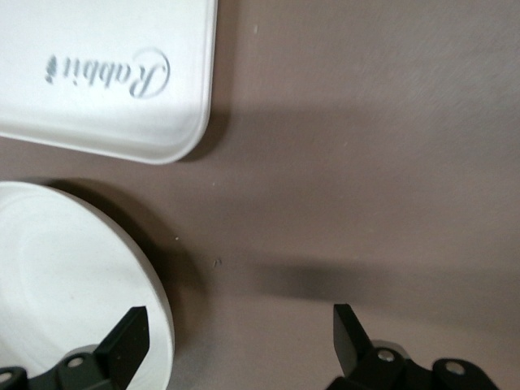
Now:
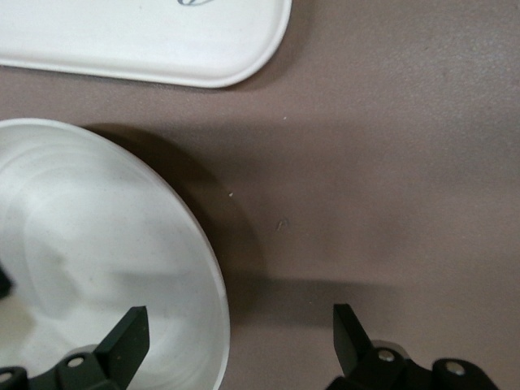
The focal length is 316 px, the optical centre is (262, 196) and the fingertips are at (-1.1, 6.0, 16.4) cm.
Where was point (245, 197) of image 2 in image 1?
[188, 241]
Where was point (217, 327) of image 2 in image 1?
[164, 342]
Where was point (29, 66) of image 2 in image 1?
[15, 137]
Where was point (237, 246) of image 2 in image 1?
[183, 277]
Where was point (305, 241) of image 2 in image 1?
[234, 275]
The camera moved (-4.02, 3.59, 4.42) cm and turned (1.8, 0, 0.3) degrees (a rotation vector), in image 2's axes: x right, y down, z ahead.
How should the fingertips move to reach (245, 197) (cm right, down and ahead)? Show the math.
In image 1: (188, 241)
Lens distortion: small
Corrected for the turn = (188, 241) rotated by (-1.8, 0, -0.3) degrees = (188, 252)
Parallax in x = 188 - 245 = -57 px
Pixels from centre = 188 - 262 = -74 px
Depth = (focal length * move right - pixels from centre * move ahead) / parallax = (316 * (-4.02) - (-74) * 4.42) / (-57) = (-1270.32 - (-327.08)) / (-57) = -943.24 / (-57) = 16.5 cm
Right of the camera = (x - centre x) * depth / focal length = (245 - 262) * 16.5 / 316 = -0.9 cm
Down from the camera = (y - centre y) * depth / focal length = (197 - 196) * 16.5 / 316 = 0.1 cm
Offset = (right, down, depth) - fingertips = (-0.9, 0.1, 16.5) - (-1.1, 6.0, 16.4) = (0.2, -5.9, 0.1) cm
Between the fingers? no
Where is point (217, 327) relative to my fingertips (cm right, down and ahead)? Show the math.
In image 1: (164, 342)
Lens distortion: small
Corrected for the turn = (164, 342) rotated by (-1.8, 0, -0.3) degrees = (163, 355)
Parallax in x = 163 - 217 = -54 px
Pixels from centre = 163 - 262 = -99 px
Depth = (focal length * move right - pixels from centre * move ahead) / parallax = (316 * (-4.02) - (-99) * 4.42) / (-54) = (-1270.32 - (-437.58)) / (-54) = -832.74 / (-54) = 15.4 cm
Right of the camera = (x - centre x) * depth / focal length = (217 - 262) * 15.4 / 316 = -2.2 cm
Down from the camera = (y - centre y) * depth / focal length = (327 - 196) * 15.4 / 316 = 6.4 cm
Offset = (right, down, depth) - fingertips = (-2.2, 6.4, 15.4) - (-1.1, 6.0, 16.4) = (-1.1, 0.4, -1.0) cm
Between the fingers? yes
